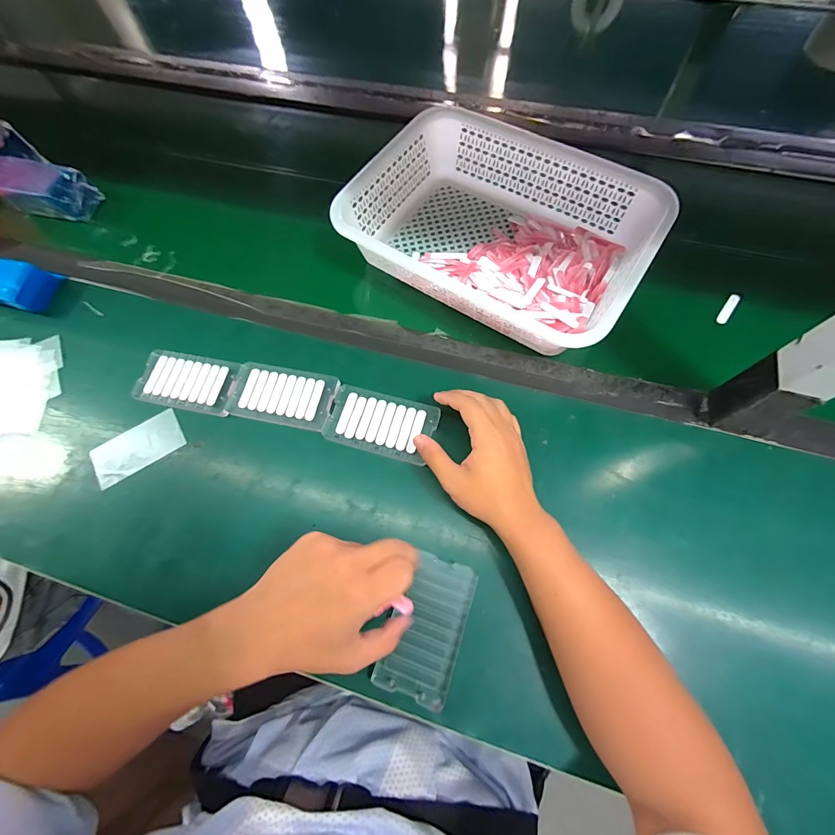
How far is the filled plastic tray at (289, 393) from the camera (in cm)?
44.6
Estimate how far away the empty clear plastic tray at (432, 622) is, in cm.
35.6
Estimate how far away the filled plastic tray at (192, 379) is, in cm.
45.7
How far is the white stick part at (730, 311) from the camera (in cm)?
47.4
